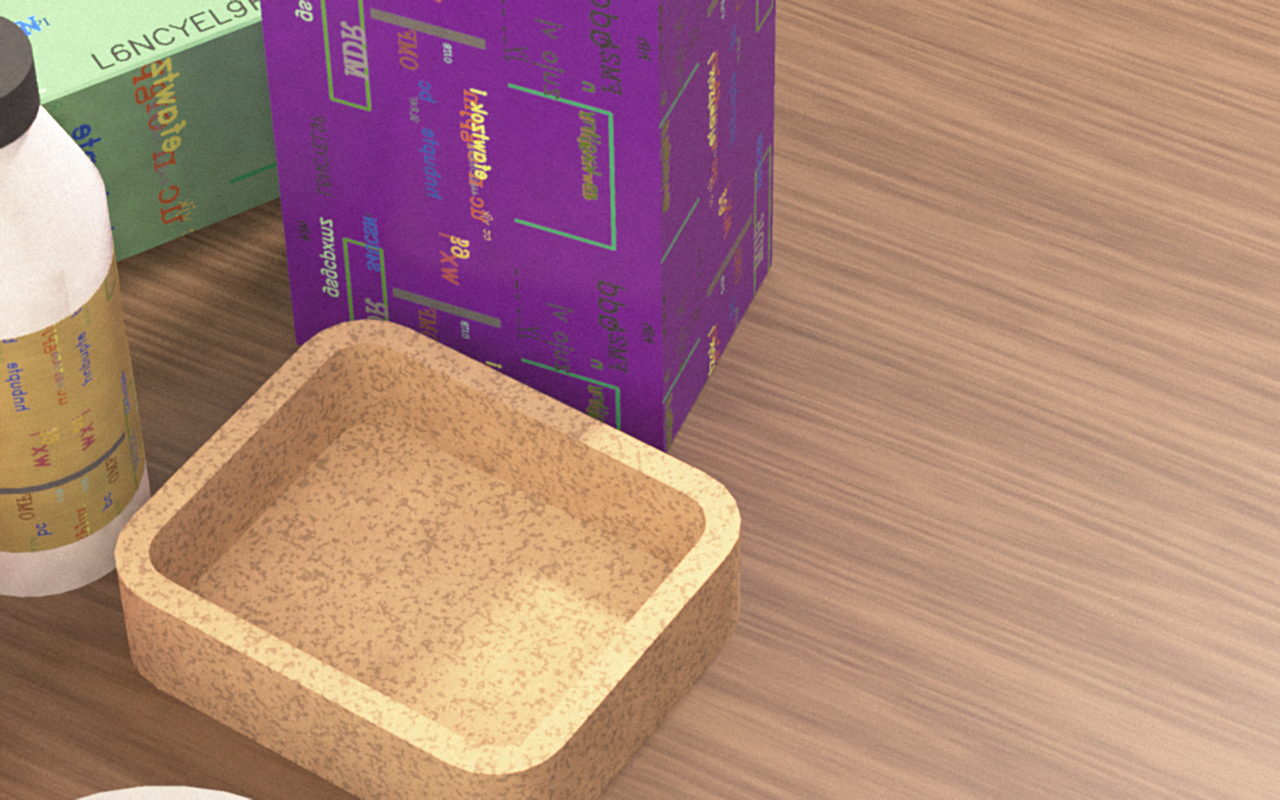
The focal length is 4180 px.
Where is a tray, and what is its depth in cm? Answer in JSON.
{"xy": [430, 577], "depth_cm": 92.3}
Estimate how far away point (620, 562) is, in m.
0.93
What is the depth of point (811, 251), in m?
0.99
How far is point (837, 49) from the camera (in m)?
1.04
